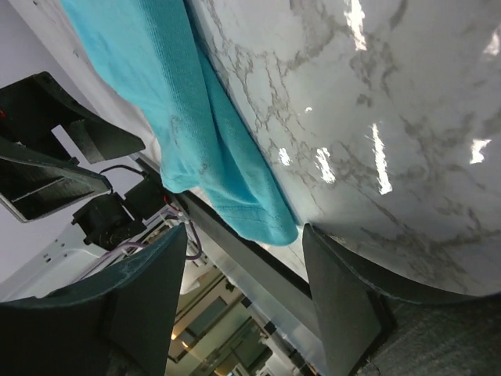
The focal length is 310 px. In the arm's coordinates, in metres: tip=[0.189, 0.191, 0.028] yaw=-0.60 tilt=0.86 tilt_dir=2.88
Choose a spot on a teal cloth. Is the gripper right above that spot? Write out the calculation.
Teal cloth: pixel (143, 30)
Going straight down, the gripper lands at: (265, 213)
Error right in the image ≈ -0.053 m
Error up in the image ≈ 0.078 m
Image right, in the arm's axes = (cos(yaw), sin(yaw)) = (cos(-0.60), sin(-0.60)) = (0.825, -0.565)
Image up, in the arm's axes = (-sin(yaw), cos(yaw)) = (0.565, 0.825)
Move = error right · image right + error up · image up = -0.053 · (0.825, -0.565) + 0.078 · (0.565, 0.825) = (0.000, 0.094) m
Target = tip + move = (0.189, 0.191) + (0.000, 0.094) = (0.189, 0.285) m
Distance to move = √(0.000² + 0.094²) = 0.094 m
Lined up (within 0.02 m)? 0.094 ≥ 0.02, so no
